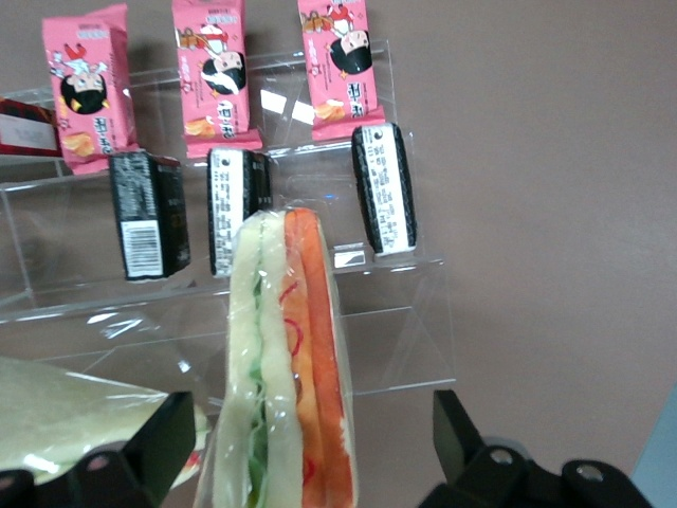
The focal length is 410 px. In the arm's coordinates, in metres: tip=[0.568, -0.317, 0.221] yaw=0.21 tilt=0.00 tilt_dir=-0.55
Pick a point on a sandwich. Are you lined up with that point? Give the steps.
Sandwich: pixel (291, 370)
Going straight down, the gripper lands at: (319, 383)
Gap right in the picture ≈ -0.012 m
Gap up in the picture ≈ 0.003 m
Picture right, in the arm's axes = (cos(yaw), sin(yaw)) = (cos(0.21), sin(0.21)) = (0.978, 0.208)
Picture up, in the arm's axes = (-sin(yaw), cos(yaw)) = (-0.208, 0.978)
Move = gap right × picture right + gap up × picture up = -0.012 × (0.978, 0.208) + 0.003 × (-0.208, 0.978) = (-0.012, 0.000) m
Goal = tip + move = (0.568, -0.317) + (-0.012, 0.000) = (0.556, -0.317) m
Distance to move = √((-0.012)² + 0.000²) = 0.012 m
Lined up (within 0.02 m)? 0.012 < 0.02, so yes
